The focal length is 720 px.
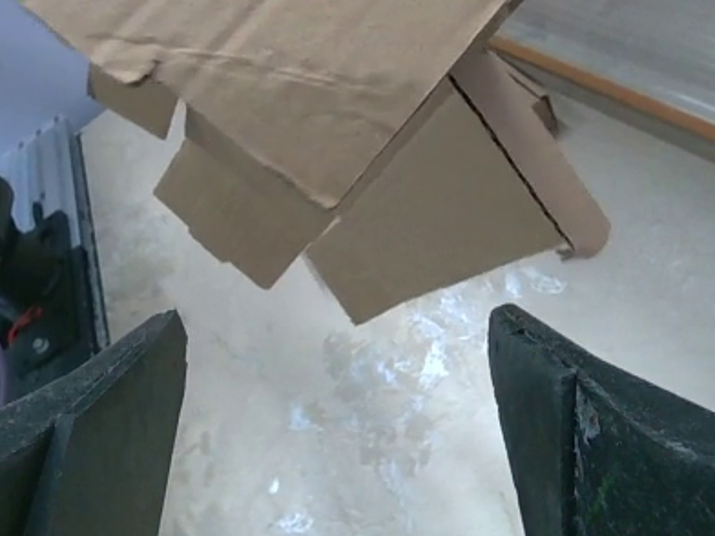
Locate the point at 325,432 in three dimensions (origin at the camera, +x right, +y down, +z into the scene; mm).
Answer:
(-22, 109, 481)

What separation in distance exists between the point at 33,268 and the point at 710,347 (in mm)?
567

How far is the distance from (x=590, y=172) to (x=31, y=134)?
71.5 cm

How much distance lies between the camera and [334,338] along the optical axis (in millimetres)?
520

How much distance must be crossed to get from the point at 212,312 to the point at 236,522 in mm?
180

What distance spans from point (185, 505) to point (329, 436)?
0.117m

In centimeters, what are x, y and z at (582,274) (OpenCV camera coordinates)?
(14.2, 0.4, 45.6)

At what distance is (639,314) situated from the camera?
42.5 centimetres

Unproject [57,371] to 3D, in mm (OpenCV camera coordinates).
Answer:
(-262, 90, 621)

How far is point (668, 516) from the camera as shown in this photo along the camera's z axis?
68 mm

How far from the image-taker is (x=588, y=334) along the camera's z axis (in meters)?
0.434

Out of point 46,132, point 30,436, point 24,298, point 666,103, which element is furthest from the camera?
point 46,132

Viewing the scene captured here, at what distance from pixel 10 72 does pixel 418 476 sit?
705 mm

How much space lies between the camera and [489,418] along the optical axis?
0.434 m

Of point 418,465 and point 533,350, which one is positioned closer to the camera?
point 533,350

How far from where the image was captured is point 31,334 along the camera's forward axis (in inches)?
26.04

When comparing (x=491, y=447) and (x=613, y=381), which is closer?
(x=613, y=381)

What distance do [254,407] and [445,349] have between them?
0.148 meters

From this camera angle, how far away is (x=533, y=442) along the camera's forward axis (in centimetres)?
11.5

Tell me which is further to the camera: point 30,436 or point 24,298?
point 24,298

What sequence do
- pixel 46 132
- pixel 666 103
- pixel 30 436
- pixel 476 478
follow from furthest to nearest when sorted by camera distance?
1. pixel 46 132
2. pixel 666 103
3. pixel 476 478
4. pixel 30 436

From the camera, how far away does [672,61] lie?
0.512 m

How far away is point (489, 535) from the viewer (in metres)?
0.398
